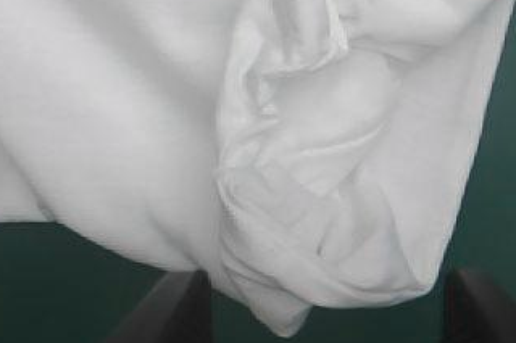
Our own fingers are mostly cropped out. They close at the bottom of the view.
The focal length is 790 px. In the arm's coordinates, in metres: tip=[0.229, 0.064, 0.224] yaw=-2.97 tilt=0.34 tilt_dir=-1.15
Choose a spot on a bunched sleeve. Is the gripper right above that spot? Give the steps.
Bunched sleeve: at (329, 173)
Where the gripper would land: (350, 208)
Error right in the image ≈ -0.006 m
Error up in the image ≈ 0.011 m
Image right, in the arm's axes = (cos(yaw), sin(yaw)) = (cos(-2.97), sin(-2.97)) = (-0.985, -0.171)
Image up, in the arm's axes = (-sin(yaw), cos(yaw)) = (0.171, -0.985)
Move = error right * image right + error up * image up = -0.006 * (-0.985, -0.171) + 0.011 * (0.171, -0.985) = (0.008, -0.010) m
Target = tip + move = (0.229, 0.064) + (0.008, -0.010) = (0.237, 0.054) m
Length of the move = sqrt(0.008^2 + (-0.010)^2) = 0.013 m
Lined up (within 0.02 m)? 0.013 < 0.02, so yes
